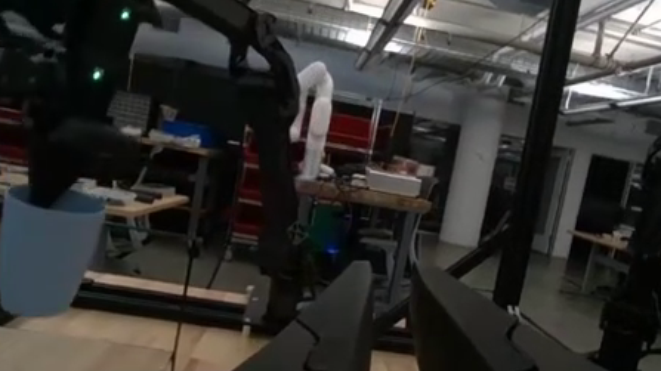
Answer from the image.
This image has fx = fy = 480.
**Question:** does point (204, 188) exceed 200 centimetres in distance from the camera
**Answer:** yes

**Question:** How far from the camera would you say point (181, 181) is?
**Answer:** 401 centimetres, roughly.

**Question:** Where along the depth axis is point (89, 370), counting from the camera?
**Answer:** 49 centimetres or so.

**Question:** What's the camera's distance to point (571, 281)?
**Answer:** Estimated at 463 centimetres.

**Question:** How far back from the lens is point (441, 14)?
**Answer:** The depth is 469 centimetres.

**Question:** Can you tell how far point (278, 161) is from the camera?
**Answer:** 69 centimetres.

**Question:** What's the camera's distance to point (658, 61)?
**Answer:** Its depth is about 429 centimetres.

